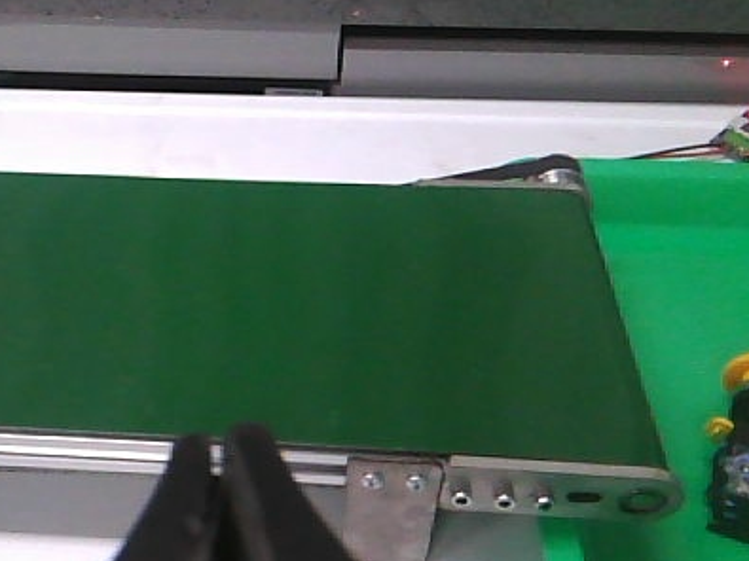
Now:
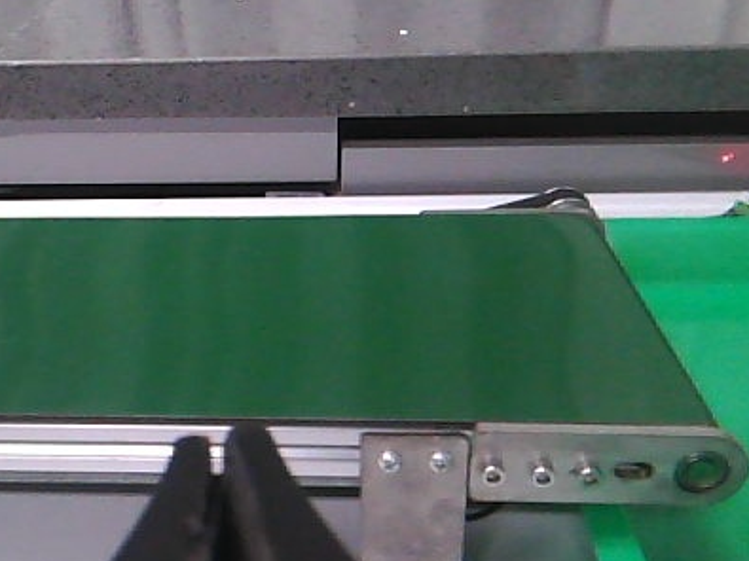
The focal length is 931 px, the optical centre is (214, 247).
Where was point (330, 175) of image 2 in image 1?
[331, 74]
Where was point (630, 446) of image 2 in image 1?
[582, 481]
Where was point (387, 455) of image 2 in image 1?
[371, 476]
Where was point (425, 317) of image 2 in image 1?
[413, 321]
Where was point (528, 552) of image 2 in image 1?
[485, 522]
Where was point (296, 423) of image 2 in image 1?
[291, 447]
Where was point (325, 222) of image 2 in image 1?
[323, 191]
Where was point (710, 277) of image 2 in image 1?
[688, 221]
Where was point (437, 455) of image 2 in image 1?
[413, 478]
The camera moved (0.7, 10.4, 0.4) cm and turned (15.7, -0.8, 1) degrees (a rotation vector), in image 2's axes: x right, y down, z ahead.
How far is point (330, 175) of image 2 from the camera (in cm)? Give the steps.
Match in image 1: (331, 74)
Lens distortion: small
With the camera's turn undone = (331, 74) rotated by (-15.7, 0.8, -1) degrees = (342, 329)
Parallax in y = 329 - 175 = 154 px
Pixels from centre = 329 - 247 = 82 px
Depth = (focal length · move down - pixels from centre · move ahead) / parallax = (931 · 10.4 - 82 · 0.4) / 154 = (9682.4 - 32.8) / 154 = 9649.6 / 154 = 62.7 cm
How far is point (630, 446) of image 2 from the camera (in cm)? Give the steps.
Match in image 1: (582, 481)
Lens distortion: small
With the camera's turn undone = (582, 481) rotated by (-15.7, 0.8, -1) degrees = (648, 775)
Parallax in y = 775 - 446 = 329 px
Pixels from centre = 775 - 247 = 528 px
Depth = (focal length · move down - pixels from centre · move ahead) / parallax = (931 · 10.4 - 528 · 0.4) / 329 = (9682.4 - 211.2) / 329 = 9471.2 / 329 = 28.8 cm
